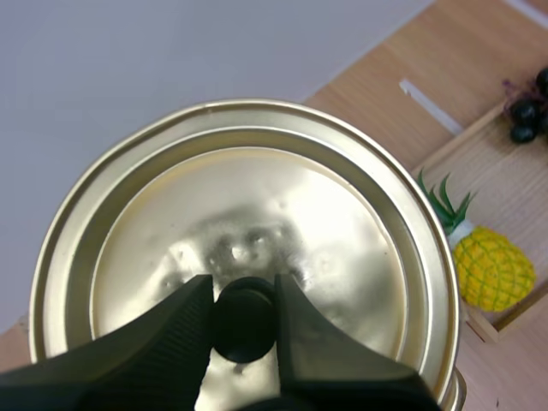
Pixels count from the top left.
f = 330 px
How far off is point (503, 348) from whoever took this picture in centimeters? No need to be exact. -> 30 cm
Point (158, 194) is how far from the camera in centimeters? No need to be exact. -> 15 cm
Which of these two is further from the camera: point (66, 24), point (73, 363)? -> point (66, 24)
I'm trying to tell which is farther from the camera, point (255, 309) or point (271, 241). -> point (271, 241)
Report the depth value at point (105, 19). I need it in centimeters. No need to be exact. -> 48 cm
